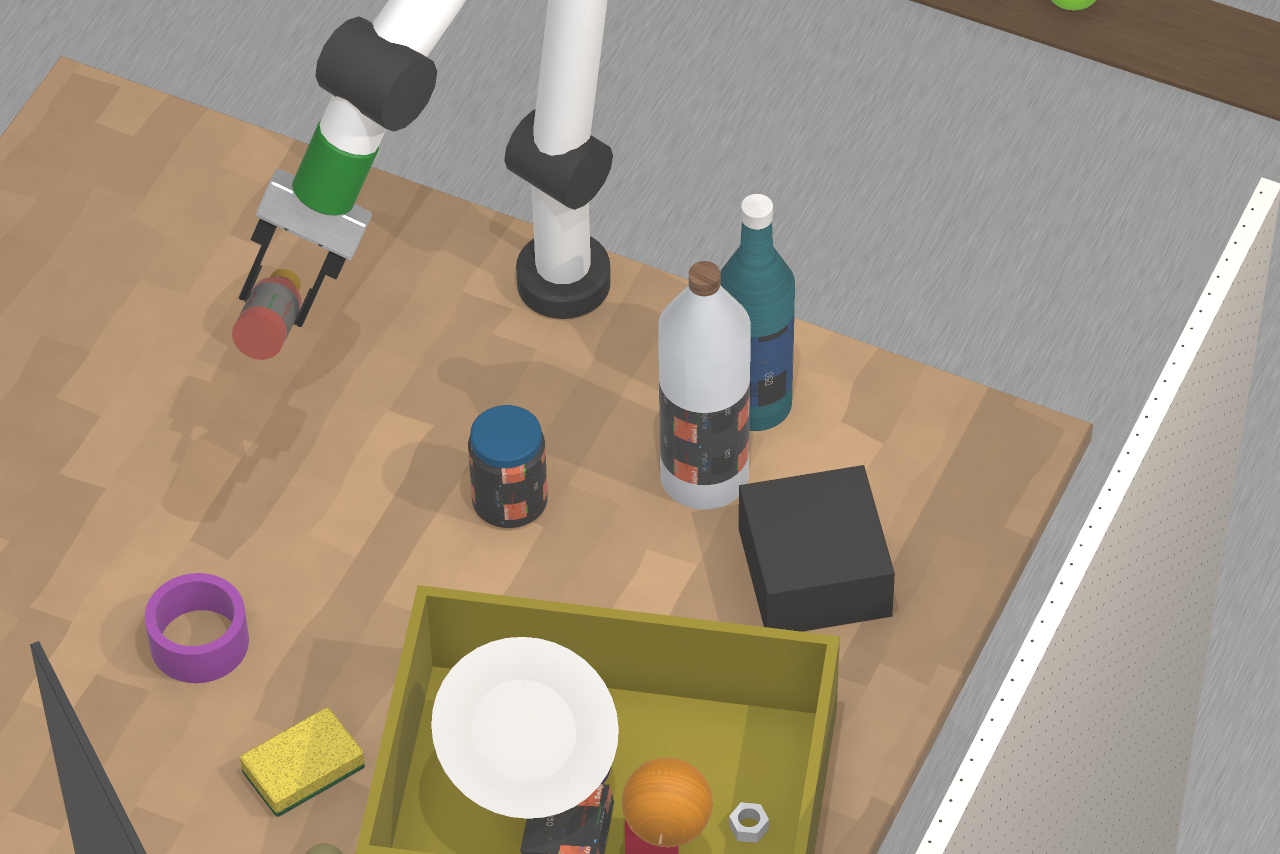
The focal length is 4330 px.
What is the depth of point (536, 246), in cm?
438.2
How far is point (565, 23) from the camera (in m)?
4.141
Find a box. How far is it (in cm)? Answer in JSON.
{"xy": [816, 550], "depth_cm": 414.8}
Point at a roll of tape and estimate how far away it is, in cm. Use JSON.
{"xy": [196, 599], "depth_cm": 418.9}
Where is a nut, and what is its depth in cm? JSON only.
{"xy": [749, 831], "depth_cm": 401.7}
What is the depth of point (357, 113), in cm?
383.4
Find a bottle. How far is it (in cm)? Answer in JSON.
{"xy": [704, 392], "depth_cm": 412.3}
